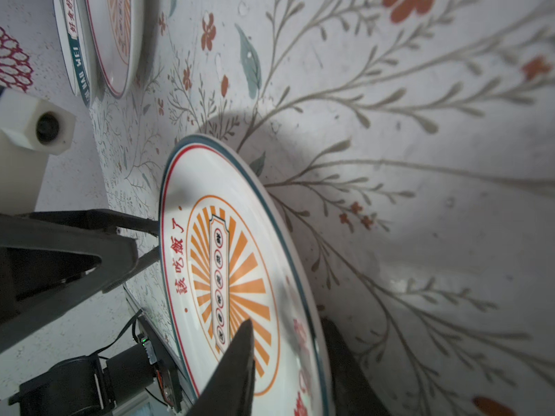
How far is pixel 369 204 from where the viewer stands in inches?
2.82

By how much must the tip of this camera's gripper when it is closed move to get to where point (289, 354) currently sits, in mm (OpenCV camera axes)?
(2, 12, 8)

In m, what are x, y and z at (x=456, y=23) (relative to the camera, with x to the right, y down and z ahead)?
(0.039, -0.038, 0.048)

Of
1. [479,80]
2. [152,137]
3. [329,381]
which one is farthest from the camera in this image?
[152,137]

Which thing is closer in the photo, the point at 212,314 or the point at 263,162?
the point at 263,162

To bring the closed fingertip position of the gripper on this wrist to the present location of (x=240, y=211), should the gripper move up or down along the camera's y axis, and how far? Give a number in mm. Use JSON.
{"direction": "up", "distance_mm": 46}

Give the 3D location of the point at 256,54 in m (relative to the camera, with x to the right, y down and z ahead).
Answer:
(-0.009, -0.061, 0.098)

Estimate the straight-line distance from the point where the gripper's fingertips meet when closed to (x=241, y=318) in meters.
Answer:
0.049

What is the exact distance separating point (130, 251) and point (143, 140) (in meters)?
0.161

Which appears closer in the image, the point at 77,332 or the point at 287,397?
the point at 287,397

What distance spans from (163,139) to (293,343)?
7.17 inches

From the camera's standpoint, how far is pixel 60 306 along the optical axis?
120 mm

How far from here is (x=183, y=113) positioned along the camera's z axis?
0.163m

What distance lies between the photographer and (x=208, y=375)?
175 millimetres

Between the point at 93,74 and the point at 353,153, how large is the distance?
1.350 ft

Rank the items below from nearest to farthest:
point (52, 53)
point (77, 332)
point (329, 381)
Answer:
point (329, 381) < point (52, 53) < point (77, 332)

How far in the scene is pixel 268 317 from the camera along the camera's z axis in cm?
11.4

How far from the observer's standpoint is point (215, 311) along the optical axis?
16.3 centimetres

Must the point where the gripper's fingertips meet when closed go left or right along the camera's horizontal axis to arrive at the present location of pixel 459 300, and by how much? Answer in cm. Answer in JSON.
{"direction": "right", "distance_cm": 4.3}

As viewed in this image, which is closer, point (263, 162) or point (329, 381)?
point (329, 381)

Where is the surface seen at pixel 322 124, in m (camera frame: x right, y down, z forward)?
(0.016, -0.027, 0.079)

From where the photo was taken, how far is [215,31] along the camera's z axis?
0.383 ft

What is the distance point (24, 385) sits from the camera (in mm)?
307

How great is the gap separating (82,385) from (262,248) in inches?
14.73

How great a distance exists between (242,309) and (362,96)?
4.55 inches

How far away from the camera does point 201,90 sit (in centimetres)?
13.8

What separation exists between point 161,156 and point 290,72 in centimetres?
17.2
